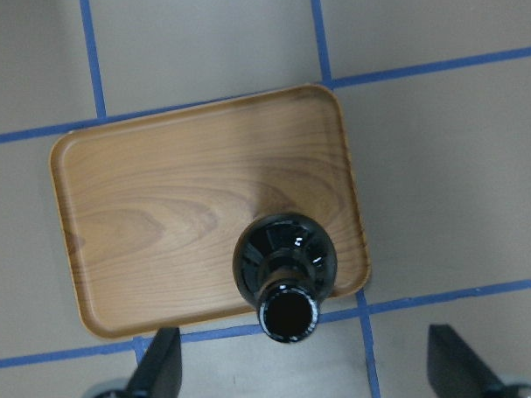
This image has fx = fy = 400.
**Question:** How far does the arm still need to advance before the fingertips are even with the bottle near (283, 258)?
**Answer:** About 10.9 cm.

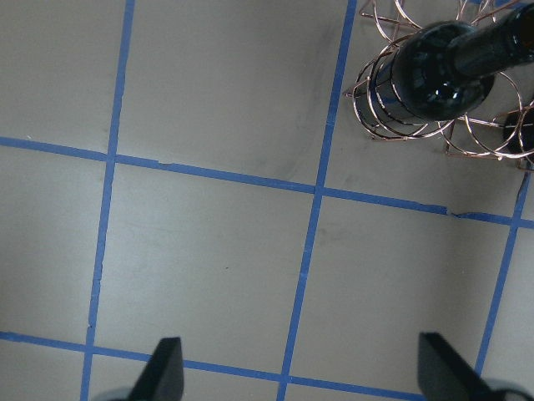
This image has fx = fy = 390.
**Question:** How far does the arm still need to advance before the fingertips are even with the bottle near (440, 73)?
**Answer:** About 11.7 cm.

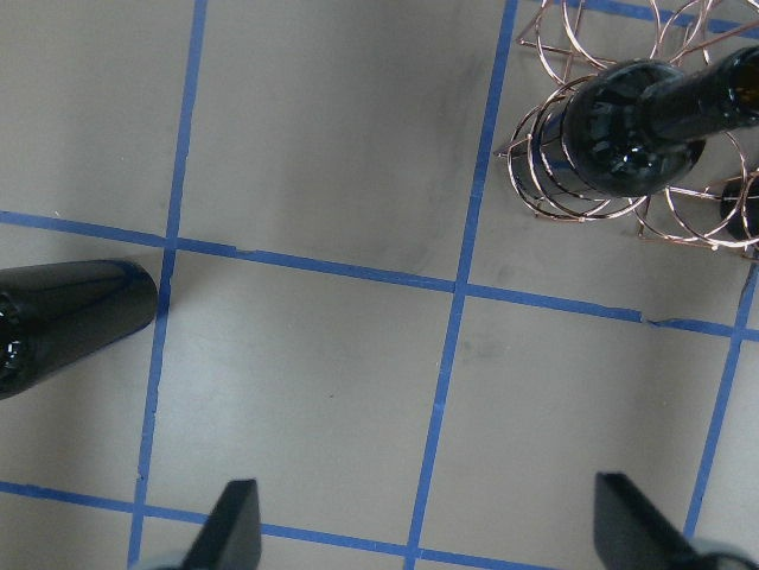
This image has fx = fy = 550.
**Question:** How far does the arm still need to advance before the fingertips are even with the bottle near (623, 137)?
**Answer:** About 12.6 cm.

